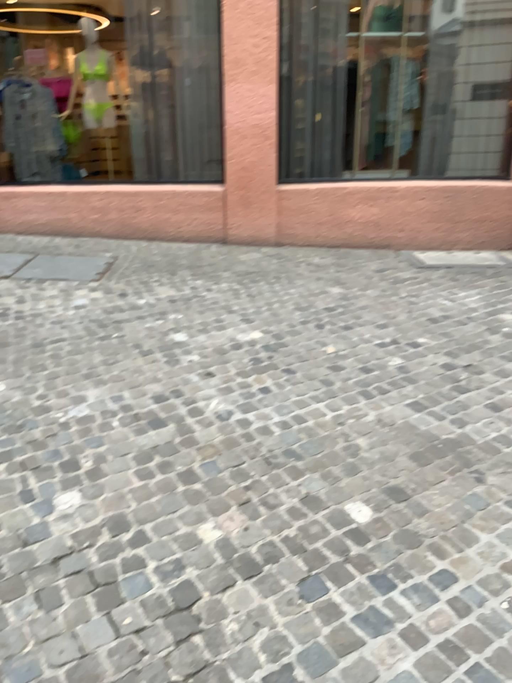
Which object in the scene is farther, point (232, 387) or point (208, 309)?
point (208, 309)

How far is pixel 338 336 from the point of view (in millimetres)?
3562

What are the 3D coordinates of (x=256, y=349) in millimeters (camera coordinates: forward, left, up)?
(3371, -6, -91)

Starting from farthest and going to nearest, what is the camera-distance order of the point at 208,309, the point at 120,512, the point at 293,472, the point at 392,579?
the point at 208,309 → the point at 293,472 → the point at 120,512 → the point at 392,579

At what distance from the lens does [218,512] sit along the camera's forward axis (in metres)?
2.14

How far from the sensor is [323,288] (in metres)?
4.35

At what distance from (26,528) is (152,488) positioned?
0.47 meters

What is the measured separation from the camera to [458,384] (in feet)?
9.99

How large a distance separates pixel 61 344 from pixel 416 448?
6.82 ft

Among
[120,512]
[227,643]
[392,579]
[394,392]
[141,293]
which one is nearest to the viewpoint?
[227,643]

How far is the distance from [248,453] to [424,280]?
8.76 feet

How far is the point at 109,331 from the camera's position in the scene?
11.7 feet

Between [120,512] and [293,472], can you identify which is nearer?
[120,512]

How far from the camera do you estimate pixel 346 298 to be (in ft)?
13.6

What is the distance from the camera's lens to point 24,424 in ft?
8.58

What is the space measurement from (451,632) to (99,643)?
1.04 meters

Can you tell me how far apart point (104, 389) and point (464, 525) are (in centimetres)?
179

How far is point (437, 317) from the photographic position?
3859 mm

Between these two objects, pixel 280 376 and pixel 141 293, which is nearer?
pixel 280 376

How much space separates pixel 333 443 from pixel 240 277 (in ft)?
7.40

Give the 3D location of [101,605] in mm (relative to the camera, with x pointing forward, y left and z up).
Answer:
(1761, 473, -836)

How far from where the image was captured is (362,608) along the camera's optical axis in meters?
1.77

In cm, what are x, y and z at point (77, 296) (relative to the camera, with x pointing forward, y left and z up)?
(410, 127, 27)
